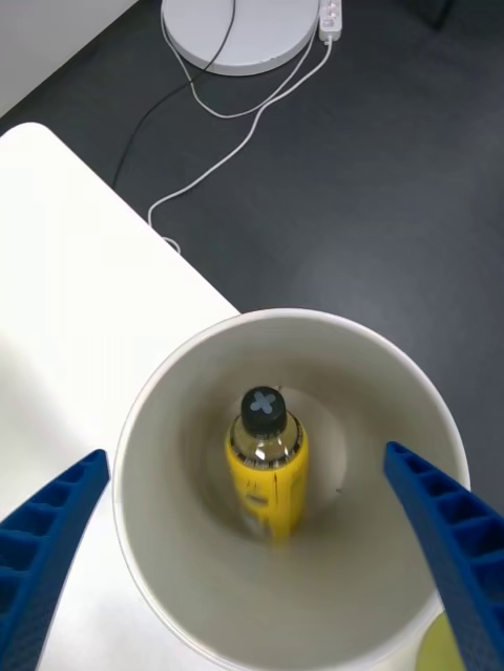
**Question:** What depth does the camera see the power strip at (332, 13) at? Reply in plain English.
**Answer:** The distance from the camera to the power strip at (332, 13) is 143.4 cm.

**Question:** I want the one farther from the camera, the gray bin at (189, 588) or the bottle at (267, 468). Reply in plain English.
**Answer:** When the gray bin at (189, 588) and the bottle at (267, 468) are compared by camera distance, the farther is the bottle.

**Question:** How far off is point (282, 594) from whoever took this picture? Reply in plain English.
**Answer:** Point (282, 594) appears at a camera distance of 29.6 cm.

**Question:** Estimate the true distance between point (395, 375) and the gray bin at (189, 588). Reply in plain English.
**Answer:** Between point (395, 375) and the gray bin at (189, 588), the distance is 19.1 cm.

